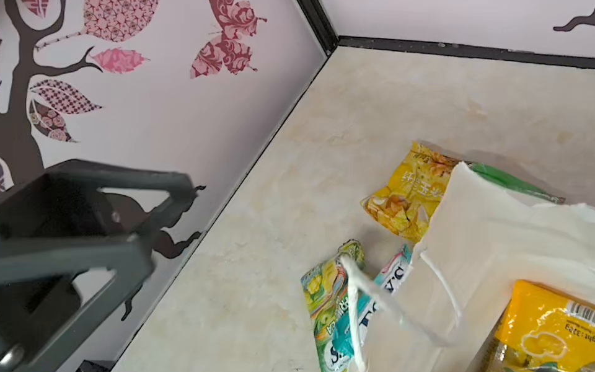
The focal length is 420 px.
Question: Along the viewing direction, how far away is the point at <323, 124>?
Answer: 757 mm.

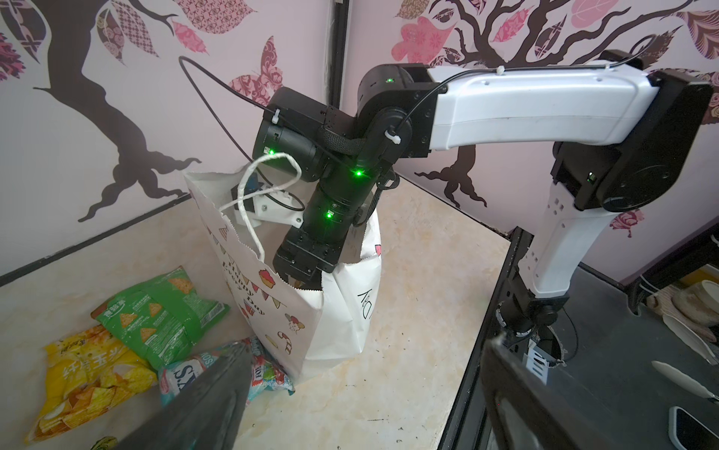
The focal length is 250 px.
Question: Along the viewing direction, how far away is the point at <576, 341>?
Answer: 527 mm.

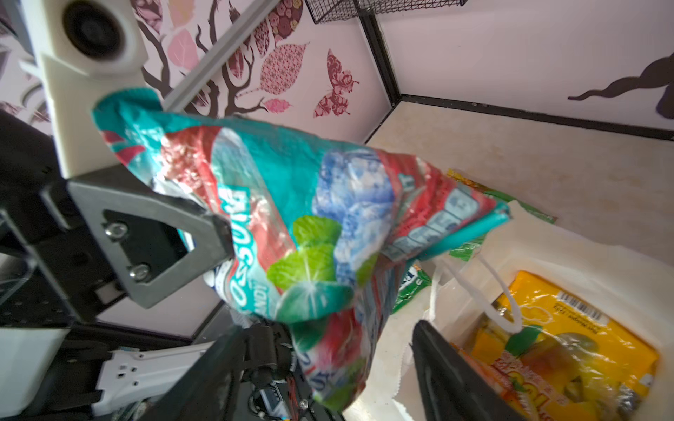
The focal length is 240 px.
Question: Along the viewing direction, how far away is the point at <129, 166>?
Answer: 80 mm.

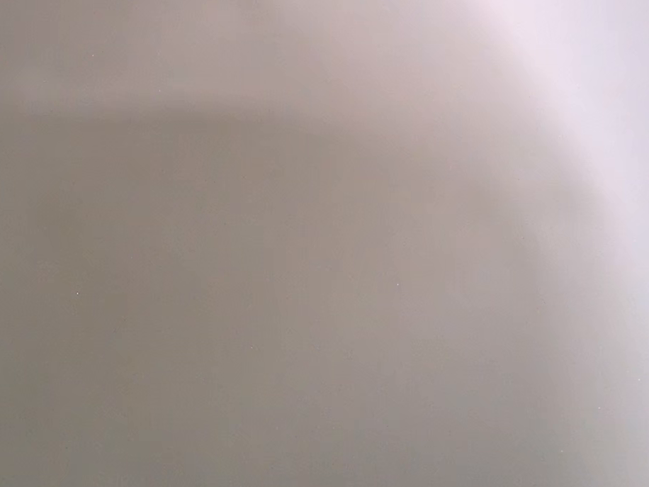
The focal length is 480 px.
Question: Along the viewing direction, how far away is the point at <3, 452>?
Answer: 241 mm.

